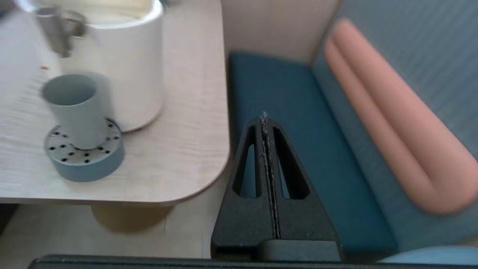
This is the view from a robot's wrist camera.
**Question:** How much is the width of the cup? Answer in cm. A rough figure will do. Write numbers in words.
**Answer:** seven centimetres

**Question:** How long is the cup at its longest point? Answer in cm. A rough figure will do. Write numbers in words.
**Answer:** twelve centimetres

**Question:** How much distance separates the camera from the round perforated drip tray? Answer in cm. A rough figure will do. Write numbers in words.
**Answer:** forty centimetres

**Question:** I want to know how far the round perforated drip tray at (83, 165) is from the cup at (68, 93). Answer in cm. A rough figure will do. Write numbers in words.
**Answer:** twelve centimetres

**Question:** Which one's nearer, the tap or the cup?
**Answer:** the tap

